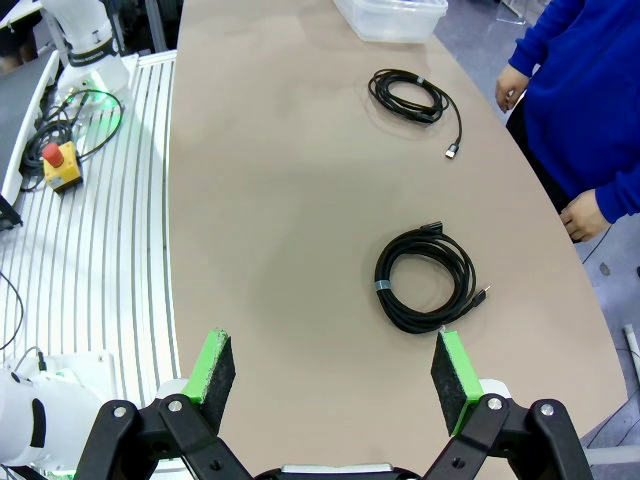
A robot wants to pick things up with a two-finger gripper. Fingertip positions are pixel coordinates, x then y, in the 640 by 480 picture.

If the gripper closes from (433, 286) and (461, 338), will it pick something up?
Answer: Yes

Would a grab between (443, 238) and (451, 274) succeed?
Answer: No

